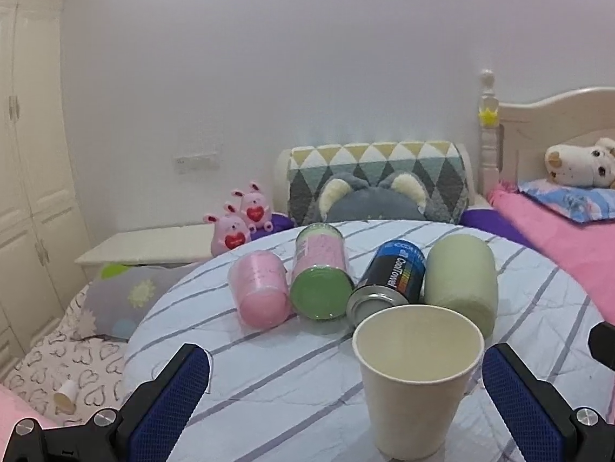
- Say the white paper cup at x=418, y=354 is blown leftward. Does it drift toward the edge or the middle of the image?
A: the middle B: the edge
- A
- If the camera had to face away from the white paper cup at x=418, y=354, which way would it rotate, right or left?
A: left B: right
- A
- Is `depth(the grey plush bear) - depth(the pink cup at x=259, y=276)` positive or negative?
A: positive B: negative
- A
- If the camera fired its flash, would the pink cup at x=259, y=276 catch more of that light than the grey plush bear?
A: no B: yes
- B
